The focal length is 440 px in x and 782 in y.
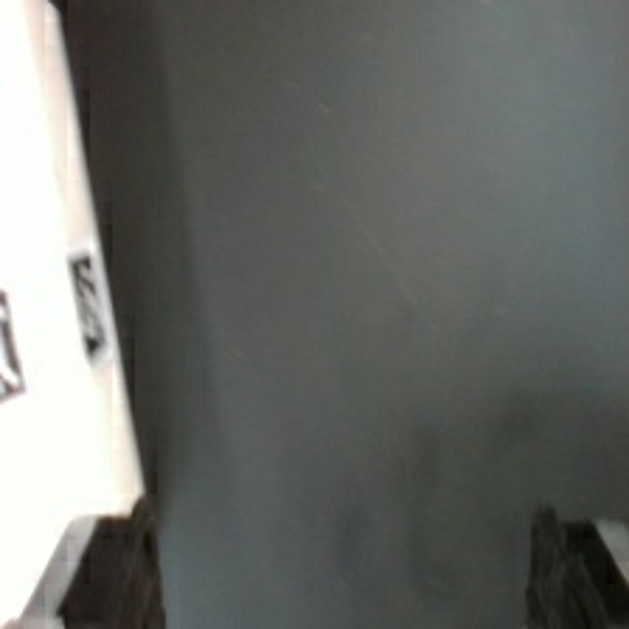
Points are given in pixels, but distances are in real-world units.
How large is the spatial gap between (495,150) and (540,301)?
42 millimetres

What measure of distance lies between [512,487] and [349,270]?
92 millimetres

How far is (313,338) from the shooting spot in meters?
0.184

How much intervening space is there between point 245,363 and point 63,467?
67 millimetres

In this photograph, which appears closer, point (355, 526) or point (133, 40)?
point (133, 40)

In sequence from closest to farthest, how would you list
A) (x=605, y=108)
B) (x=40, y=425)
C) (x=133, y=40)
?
1. (x=40, y=425)
2. (x=133, y=40)
3. (x=605, y=108)

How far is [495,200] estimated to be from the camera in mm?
188

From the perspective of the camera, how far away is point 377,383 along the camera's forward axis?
188 mm

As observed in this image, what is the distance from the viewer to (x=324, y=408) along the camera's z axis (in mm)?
187

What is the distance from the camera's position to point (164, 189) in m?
0.173

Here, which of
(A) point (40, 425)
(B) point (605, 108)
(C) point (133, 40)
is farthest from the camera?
(B) point (605, 108)

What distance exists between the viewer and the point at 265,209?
7.02 inches

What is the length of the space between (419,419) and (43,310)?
0.469 feet

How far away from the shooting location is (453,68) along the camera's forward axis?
0.598 ft

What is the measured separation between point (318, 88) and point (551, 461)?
138 mm

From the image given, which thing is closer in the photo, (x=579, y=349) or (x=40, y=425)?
(x=40, y=425)

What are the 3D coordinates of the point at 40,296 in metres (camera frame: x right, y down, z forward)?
(-0.089, -0.002, 0.142)

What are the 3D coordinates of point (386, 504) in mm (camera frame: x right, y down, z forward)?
(29, 48, 193)

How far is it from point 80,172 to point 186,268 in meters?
0.042

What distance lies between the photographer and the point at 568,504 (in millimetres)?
201

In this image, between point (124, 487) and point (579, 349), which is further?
point (579, 349)

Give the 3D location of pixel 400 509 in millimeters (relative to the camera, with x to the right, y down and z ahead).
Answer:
(35, 49, 193)

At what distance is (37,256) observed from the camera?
0.141 metres
